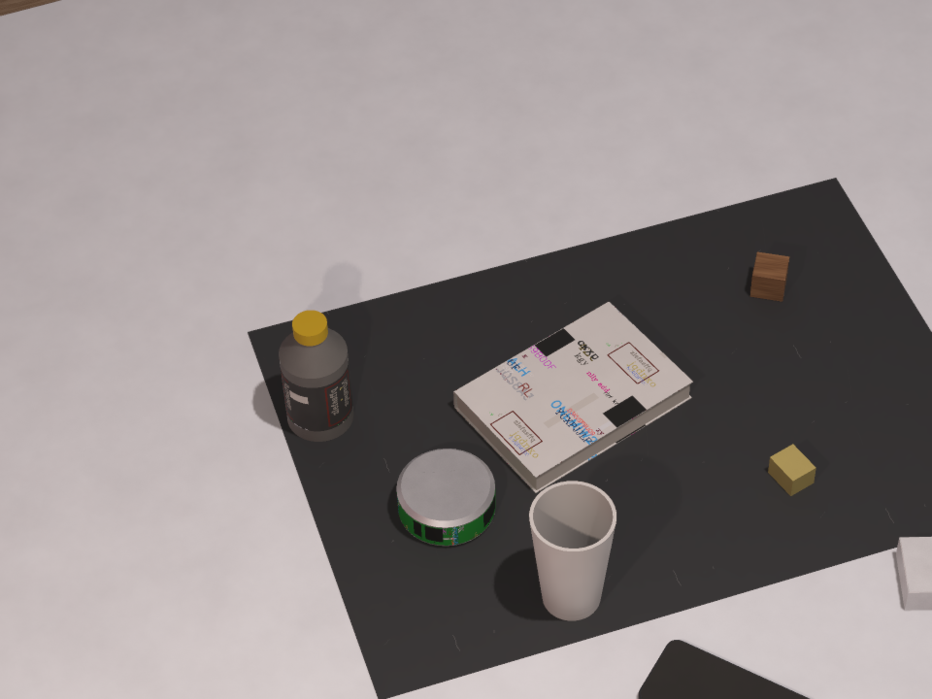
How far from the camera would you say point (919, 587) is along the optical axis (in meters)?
1.879

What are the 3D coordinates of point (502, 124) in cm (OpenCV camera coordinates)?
(3.7, -22.7, 228.5)

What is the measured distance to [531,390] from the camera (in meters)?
2.029

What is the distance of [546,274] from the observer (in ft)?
7.058

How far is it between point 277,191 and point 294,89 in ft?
0.479

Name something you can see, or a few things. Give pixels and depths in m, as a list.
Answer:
- cup [572,527]: 1.884 m
- book [572,396]: 2.023 m

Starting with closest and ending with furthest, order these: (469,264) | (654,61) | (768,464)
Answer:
(768,464) → (469,264) → (654,61)

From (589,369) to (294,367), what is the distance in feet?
0.894

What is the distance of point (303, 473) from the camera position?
200.5cm

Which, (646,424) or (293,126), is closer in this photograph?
(646,424)

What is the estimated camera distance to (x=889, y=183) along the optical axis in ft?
7.277

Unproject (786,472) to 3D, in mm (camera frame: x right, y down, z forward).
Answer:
(278, 106, 1965)

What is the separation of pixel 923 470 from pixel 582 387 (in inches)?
12.13

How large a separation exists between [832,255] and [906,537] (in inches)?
13.74

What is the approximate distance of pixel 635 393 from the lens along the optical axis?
6.640ft

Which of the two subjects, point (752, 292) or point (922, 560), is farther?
point (752, 292)

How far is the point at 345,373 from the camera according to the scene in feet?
6.503

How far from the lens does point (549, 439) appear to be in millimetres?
1993
